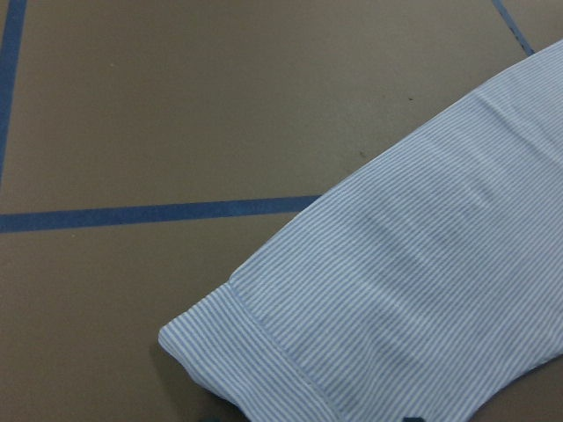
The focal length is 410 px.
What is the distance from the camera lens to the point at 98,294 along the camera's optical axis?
0.187 meters

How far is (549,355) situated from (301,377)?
139mm

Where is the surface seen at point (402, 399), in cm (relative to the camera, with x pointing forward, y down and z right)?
(18.7, 8.5, 5.5)

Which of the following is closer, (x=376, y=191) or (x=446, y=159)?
(x=376, y=191)

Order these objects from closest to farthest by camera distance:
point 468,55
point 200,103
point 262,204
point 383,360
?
1. point 383,360
2. point 262,204
3. point 200,103
4. point 468,55

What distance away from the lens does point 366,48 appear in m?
0.312

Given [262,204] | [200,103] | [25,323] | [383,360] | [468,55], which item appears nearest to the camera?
[25,323]

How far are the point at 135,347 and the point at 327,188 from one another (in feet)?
0.435

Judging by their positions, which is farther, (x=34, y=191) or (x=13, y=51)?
(x=13, y=51)

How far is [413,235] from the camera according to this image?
236 mm

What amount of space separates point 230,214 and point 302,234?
0.040 m

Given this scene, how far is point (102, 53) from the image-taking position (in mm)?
255

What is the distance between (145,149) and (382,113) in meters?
0.158

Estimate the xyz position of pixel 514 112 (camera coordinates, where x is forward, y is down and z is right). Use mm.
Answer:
(311, -77, 177)

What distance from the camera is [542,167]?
0.943 feet

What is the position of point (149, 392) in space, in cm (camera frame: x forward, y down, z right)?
(17.3, 7.6, -5.6)

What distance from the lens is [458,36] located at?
13.64 inches

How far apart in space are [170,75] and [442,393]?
0.236 m

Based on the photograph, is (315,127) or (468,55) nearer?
(315,127)

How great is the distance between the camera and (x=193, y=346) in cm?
17.5

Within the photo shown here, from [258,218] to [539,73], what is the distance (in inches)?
11.35

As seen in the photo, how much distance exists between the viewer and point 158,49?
10.49 inches

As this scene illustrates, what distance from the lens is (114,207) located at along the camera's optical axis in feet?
0.681
